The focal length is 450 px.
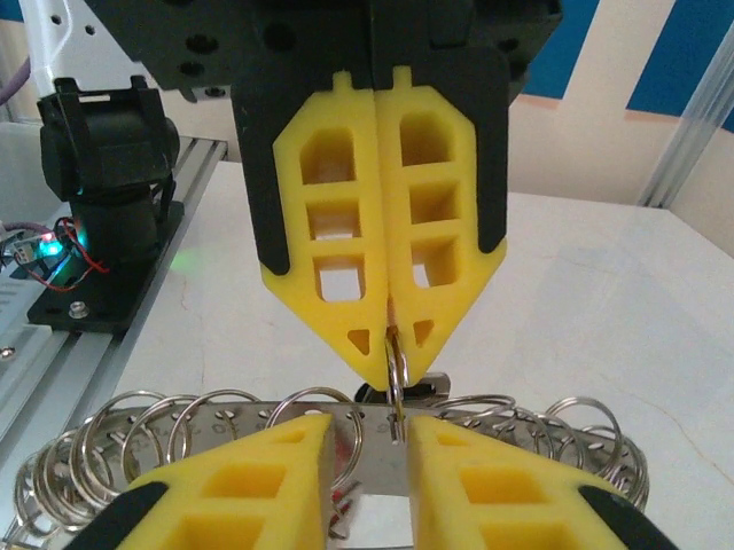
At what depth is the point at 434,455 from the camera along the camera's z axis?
7.3 centimetres

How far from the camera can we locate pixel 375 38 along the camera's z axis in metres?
0.082

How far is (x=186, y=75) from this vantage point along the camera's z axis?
0.344 ft

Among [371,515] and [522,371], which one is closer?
[371,515]

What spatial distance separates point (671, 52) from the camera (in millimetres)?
646

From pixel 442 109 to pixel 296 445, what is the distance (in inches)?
2.65

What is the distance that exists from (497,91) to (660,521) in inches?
12.20

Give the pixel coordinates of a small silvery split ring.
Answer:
(396,378)

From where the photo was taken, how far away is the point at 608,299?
18.76 inches

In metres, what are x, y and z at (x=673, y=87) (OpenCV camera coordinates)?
(0.469, -0.285, 0.677)

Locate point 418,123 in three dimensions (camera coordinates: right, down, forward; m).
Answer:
(0.011, -0.030, 0.090)

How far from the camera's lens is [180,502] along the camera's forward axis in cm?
6.0

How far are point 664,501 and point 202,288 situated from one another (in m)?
0.375

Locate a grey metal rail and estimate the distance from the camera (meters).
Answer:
(46,355), 0.307 meters

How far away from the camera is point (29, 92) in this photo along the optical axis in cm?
58.9

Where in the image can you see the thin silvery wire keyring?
(482, 410)

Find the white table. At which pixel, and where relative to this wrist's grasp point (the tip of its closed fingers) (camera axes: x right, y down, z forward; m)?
(642, 321), offset (0.280, 0.013, 0.358)

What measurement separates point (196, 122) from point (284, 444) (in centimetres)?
66.5

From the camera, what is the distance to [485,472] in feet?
0.235

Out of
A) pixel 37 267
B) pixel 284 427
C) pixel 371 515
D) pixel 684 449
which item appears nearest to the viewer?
pixel 284 427

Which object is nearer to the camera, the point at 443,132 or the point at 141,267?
the point at 443,132
